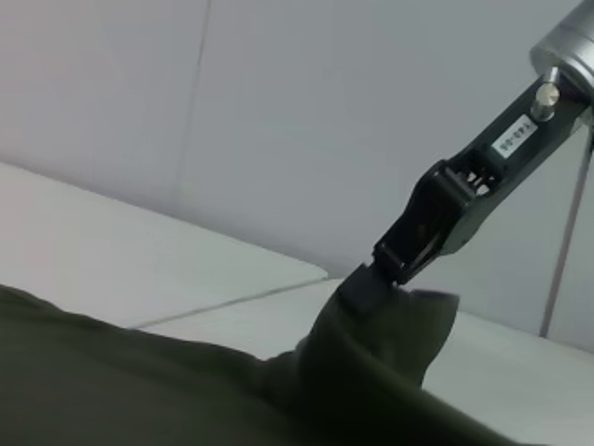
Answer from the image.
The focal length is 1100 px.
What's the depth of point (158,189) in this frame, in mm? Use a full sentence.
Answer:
In this image, the depth of point (158,189) is roughly 1051 mm.
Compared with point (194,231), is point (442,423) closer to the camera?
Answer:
Yes
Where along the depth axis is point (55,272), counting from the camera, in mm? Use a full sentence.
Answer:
The depth of point (55,272) is 802 mm.
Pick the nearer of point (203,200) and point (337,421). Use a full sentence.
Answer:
Comparing point (203,200) and point (337,421), the smaller distance from the camera belongs to point (337,421).
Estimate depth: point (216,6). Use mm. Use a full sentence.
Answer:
The distance from the camera to point (216,6) is 1004 mm.
